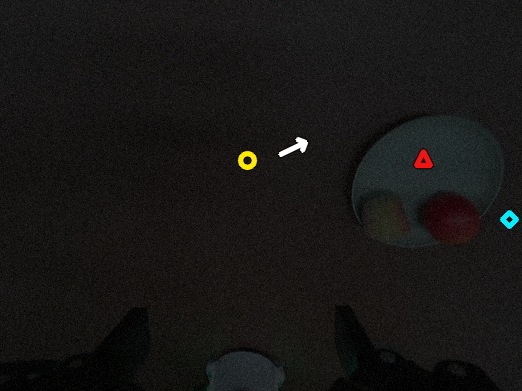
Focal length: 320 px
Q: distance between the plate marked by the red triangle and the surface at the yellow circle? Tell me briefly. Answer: About 27.8 centimeters, straight-line.
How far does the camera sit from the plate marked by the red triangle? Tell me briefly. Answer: 49.1 centimeters.
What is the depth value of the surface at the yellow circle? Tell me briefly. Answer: Approximately 51.3 centimeters.
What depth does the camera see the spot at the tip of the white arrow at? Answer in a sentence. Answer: The spot at the tip of the white arrow sits about 49.3 centimeters away.
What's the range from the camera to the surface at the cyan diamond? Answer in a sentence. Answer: The camera is 53.4 centimeters from the surface at the cyan diamond.
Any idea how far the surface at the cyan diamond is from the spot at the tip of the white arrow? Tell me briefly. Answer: approx 37.7 centimeters
